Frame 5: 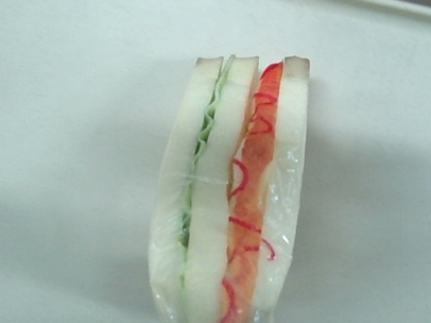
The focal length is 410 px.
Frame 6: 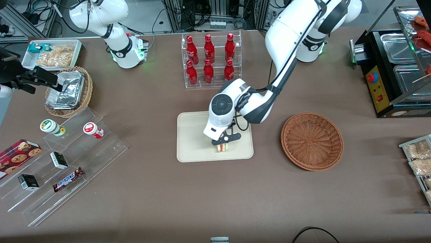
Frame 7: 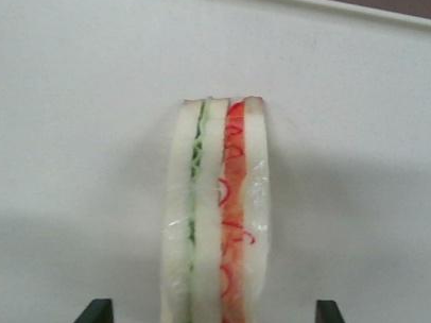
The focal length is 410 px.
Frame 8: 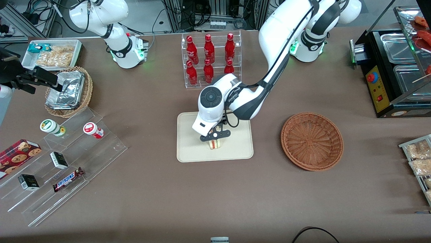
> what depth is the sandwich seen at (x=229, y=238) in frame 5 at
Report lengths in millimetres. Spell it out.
one hundred twenty-two millimetres
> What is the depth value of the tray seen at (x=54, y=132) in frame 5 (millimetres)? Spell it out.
two hundred twenty-five millimetres
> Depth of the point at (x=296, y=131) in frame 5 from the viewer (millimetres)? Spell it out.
one hundred forty millimetres
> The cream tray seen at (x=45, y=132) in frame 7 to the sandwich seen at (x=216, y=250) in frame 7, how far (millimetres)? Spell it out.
one hundred thirty-nine millimetres
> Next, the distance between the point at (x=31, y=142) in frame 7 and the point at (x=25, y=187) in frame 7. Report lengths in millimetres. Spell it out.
twenty-eight millimetres
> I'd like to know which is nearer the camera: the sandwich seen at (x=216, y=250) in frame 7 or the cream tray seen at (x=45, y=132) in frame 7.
the sandwich
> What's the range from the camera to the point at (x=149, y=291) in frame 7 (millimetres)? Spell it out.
two hundred seventy-one millimetres
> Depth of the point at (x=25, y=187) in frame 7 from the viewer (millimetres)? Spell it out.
two hundred sixty millimetres
